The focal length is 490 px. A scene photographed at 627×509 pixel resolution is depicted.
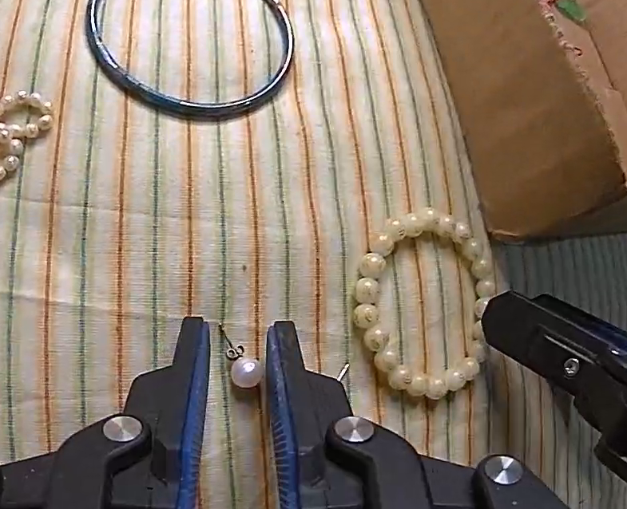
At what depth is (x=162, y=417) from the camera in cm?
7.9

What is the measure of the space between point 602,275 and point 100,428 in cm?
22.1

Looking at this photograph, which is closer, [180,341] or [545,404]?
[180,341]

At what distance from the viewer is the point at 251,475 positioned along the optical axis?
0.123m

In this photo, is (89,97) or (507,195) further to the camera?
(507,195)

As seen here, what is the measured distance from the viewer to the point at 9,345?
10.2cm

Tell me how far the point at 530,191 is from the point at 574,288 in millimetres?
71

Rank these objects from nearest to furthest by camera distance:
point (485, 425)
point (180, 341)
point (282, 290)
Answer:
point (180, 341) → point (282, 290) → point (485, 425)

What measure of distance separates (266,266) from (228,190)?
0.078 feet

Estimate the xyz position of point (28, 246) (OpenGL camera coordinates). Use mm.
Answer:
(-71, 1, -109)

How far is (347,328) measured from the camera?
144mm

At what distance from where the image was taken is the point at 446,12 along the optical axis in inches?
6.90

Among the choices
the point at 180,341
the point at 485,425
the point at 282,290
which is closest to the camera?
the point at 180,341

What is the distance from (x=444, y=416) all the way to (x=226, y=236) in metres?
0.092

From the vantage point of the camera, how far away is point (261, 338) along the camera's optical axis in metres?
0.131

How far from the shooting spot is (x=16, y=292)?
4.15 inches

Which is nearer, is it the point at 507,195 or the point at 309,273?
the point at 309,273

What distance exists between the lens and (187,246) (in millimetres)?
127

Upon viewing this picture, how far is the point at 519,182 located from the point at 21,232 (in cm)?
15.3

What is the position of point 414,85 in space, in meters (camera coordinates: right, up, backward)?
(0.040, 0.062, -0.176)

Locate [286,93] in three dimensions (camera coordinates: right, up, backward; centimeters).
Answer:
(-0.8, 5.2, -15.4)

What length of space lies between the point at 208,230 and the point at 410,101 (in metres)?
0.092

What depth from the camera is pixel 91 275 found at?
11.5 centimetres
